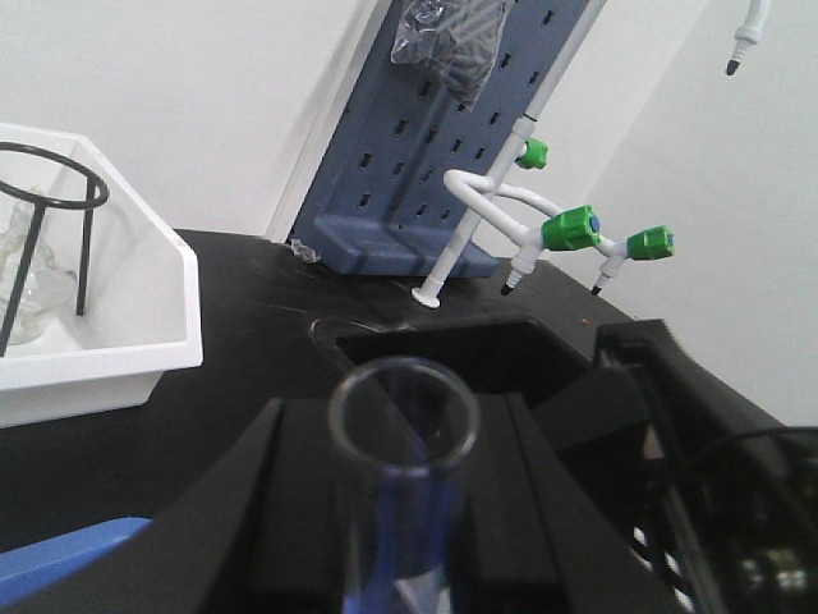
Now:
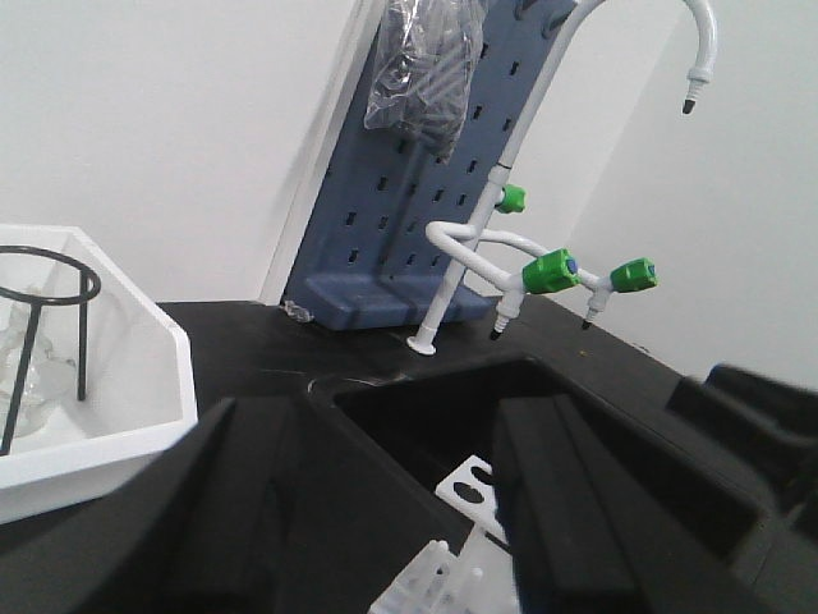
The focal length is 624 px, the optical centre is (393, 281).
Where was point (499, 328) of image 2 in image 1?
[511, 283]
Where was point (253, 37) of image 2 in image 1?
out of view
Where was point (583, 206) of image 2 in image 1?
[599, 174]
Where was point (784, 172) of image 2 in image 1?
[809, 154]
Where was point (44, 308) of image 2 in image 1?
[47, 211]
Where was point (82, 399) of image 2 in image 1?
[81, 314]
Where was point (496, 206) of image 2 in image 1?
[517, 160]
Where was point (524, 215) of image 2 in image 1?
[544, 173]
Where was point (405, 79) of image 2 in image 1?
[438, 13]
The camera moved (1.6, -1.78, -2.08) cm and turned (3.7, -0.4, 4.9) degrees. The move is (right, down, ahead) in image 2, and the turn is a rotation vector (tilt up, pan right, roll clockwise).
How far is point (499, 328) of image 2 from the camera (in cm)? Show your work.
Same point in image 1: (511, 283)
Lens distortion: small
Without the rotation = (511, 283) rotated by (-3.7, 0.4, -4.9) degrees = (517, 313)
Disparity in x = 517 - 499 = 18 px
Pixels from centre = 517 - 393 = 124 px
Depth = (focal length × move right - pixels from centre × move ahead) / disparity = (624 × 1.6 - 124 × (-2.08)) / 18 = (998.4 - (-257.92)) / 18 = 1256.32 / 18 = 69.8 cm
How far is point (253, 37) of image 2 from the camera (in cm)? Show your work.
Same point in image 1: out of view, so can't triangulate
Depth ≈ 65.4 cm
